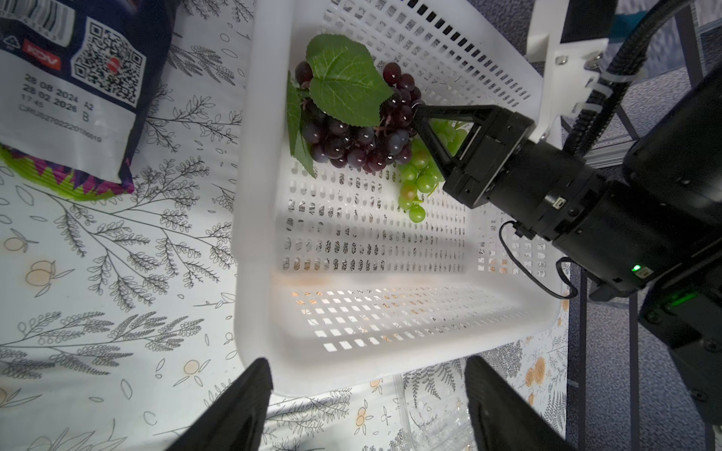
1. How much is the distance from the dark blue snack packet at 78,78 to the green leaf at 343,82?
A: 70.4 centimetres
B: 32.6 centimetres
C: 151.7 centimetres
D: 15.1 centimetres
D: 15.1 centimetres
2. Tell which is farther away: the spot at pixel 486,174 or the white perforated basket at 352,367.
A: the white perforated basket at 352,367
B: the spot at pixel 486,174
B: the spot at pixel 486,174
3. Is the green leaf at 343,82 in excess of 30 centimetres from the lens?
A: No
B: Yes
A: No
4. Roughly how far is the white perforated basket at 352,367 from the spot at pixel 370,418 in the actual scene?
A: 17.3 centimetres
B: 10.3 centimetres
A: 17.3 centimetres
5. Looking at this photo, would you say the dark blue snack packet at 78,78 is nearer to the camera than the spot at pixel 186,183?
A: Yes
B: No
A: Yes
